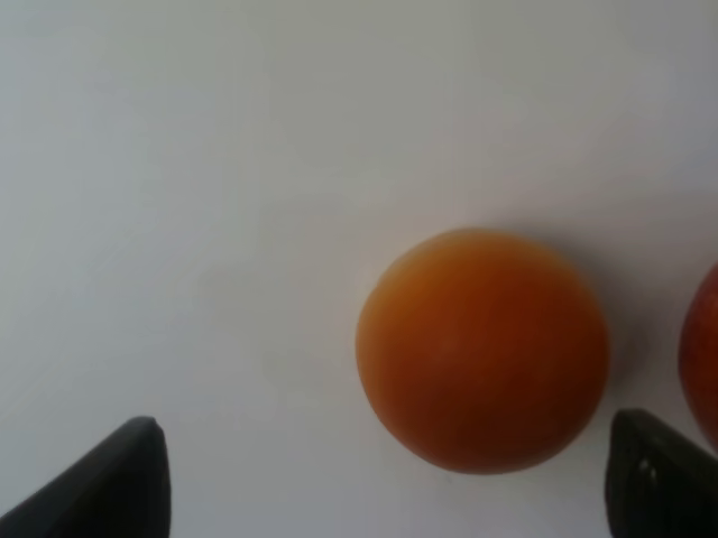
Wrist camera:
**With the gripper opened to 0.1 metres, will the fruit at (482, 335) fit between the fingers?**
Yes

